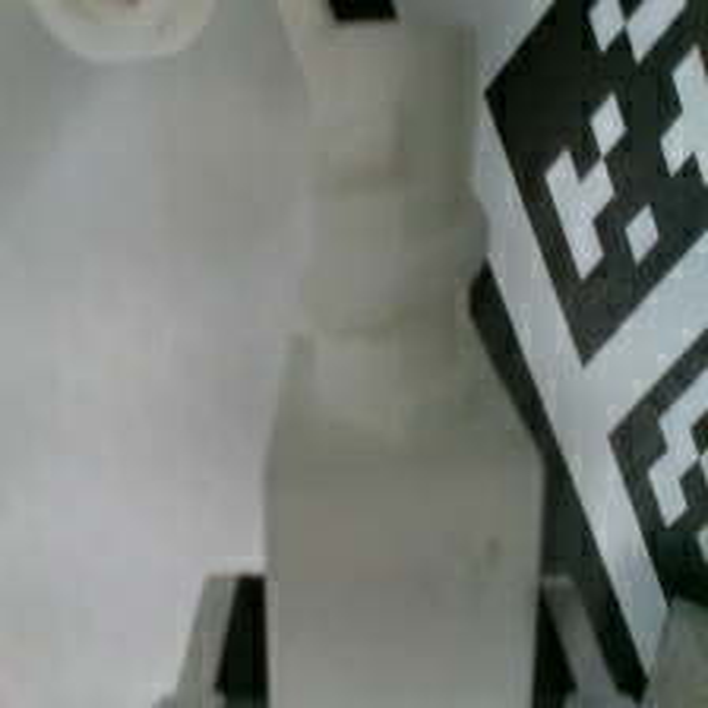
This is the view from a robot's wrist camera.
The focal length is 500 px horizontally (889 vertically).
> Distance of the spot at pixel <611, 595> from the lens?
14.2 centimetres
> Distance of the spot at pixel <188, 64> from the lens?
11.7 centimetres
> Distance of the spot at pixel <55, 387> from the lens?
13.1 centimetres
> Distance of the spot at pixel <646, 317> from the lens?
12.8 centimetres
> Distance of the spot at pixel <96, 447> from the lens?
13.4 centimetres
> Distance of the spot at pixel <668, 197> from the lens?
12.2 centimetres
